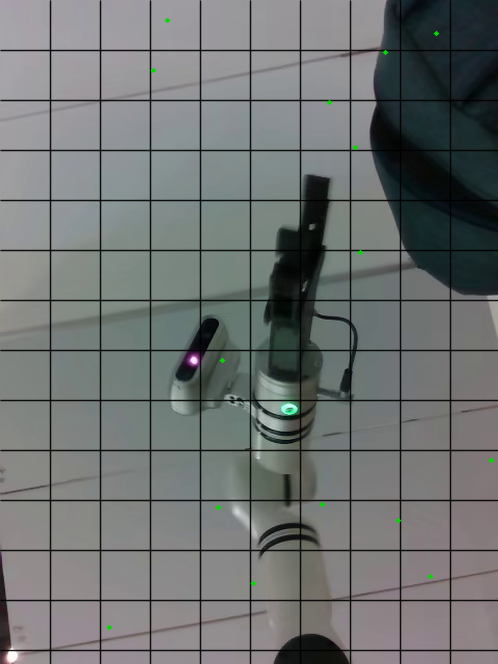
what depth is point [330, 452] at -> 4.5 feet
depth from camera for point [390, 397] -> 4.6 feet
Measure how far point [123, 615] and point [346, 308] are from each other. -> 2.7 feet
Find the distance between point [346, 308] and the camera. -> 4.6 feet
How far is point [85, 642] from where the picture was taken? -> 4.4 feet
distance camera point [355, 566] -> 4.4 feet
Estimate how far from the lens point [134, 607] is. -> 4.4 feet
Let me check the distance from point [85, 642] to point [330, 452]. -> 2.2 feet
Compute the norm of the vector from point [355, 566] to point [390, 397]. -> 1.2 feet
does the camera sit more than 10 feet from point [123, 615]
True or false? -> false
